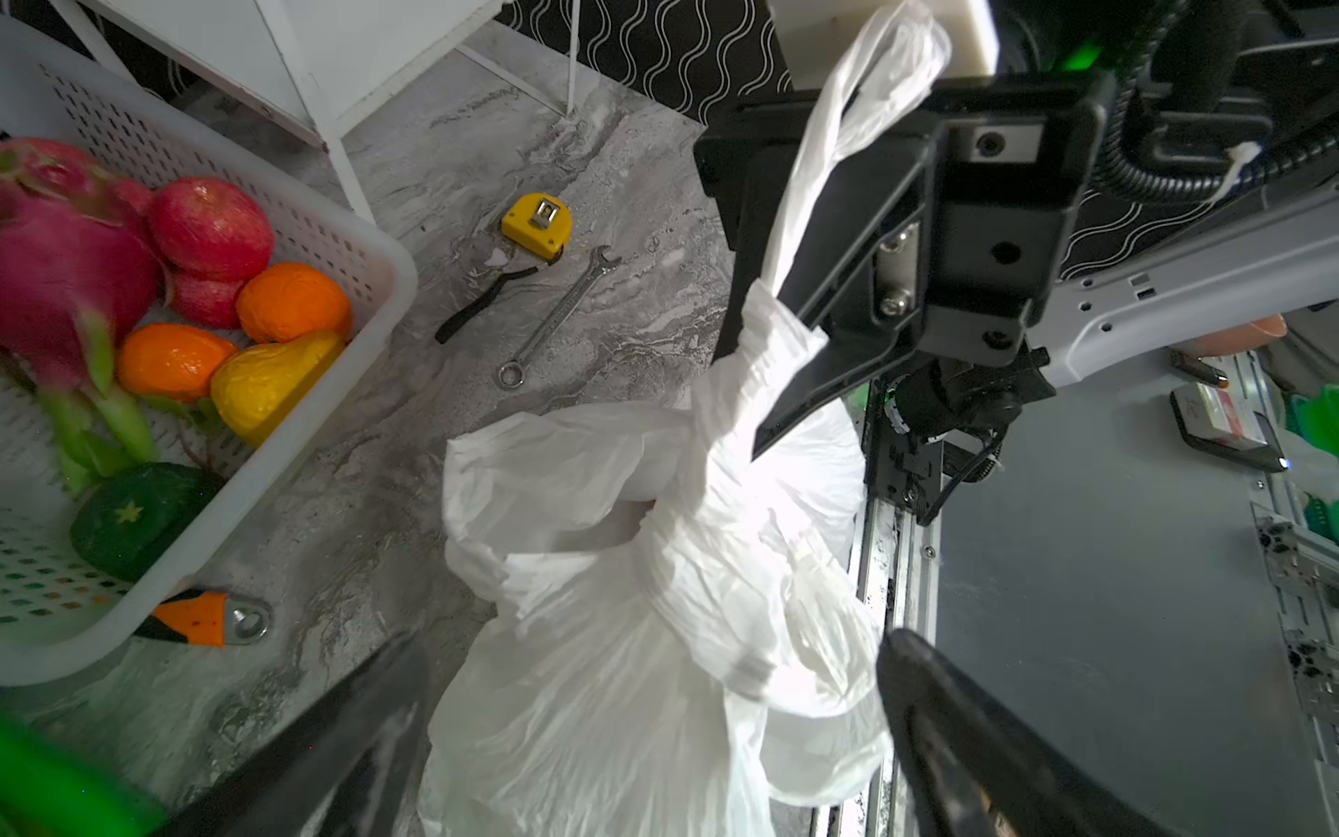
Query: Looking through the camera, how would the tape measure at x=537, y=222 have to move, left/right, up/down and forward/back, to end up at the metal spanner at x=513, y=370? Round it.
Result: Left by 1 cm, then down by 13 cm, then back by 4 cm
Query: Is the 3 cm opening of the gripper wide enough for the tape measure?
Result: No
